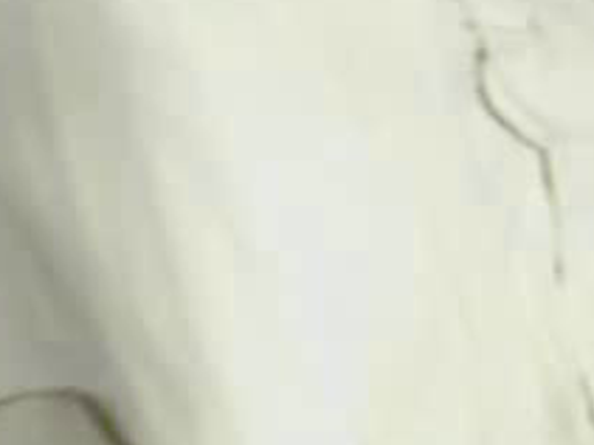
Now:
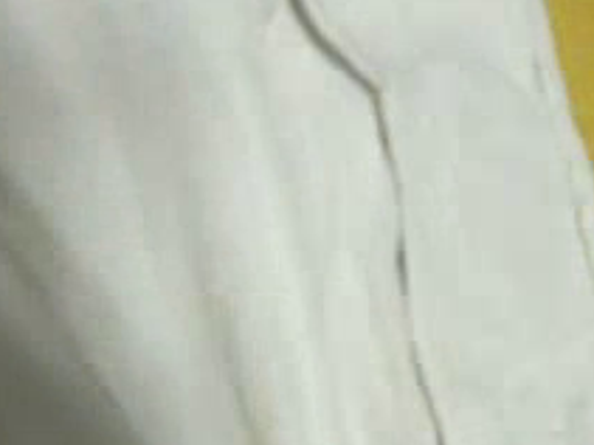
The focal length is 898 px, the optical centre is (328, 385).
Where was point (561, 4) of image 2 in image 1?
out of view
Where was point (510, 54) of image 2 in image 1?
out of view
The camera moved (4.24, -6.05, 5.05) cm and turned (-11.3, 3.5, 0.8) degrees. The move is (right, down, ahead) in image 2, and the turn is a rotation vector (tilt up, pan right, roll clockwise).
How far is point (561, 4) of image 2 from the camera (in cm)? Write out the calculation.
Match in image 1: out of view, so can't triangulate
Estimated depth ~ 35.9 cm
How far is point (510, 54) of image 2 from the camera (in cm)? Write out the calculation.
Match in image 1: out of view, so can't triangulate
Estimated depth ~ 30.7 cm
